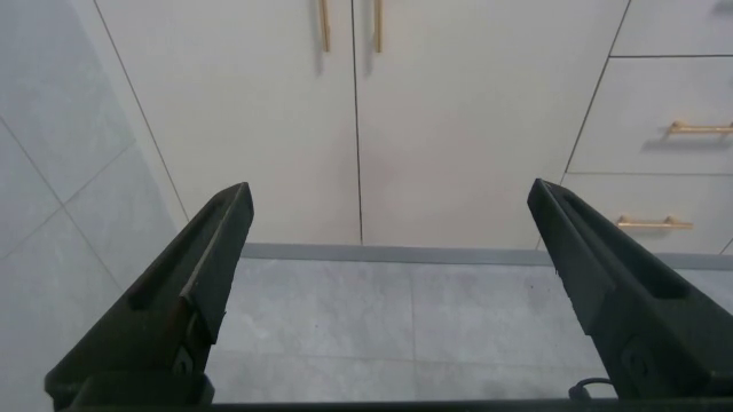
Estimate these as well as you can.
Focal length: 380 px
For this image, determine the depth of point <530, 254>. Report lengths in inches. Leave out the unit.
40.0

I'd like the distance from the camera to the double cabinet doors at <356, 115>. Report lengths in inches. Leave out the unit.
27.8

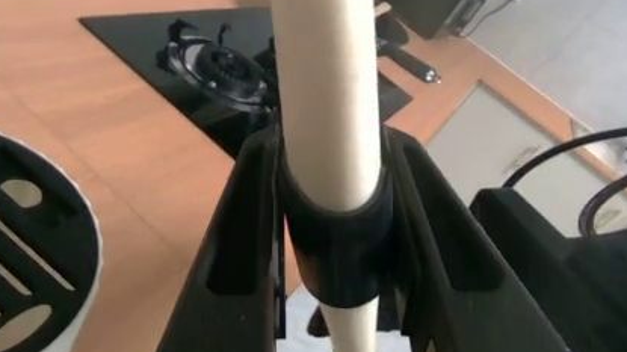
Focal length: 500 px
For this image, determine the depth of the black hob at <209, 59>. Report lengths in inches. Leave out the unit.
32.5

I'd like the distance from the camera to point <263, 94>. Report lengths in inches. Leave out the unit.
33.5

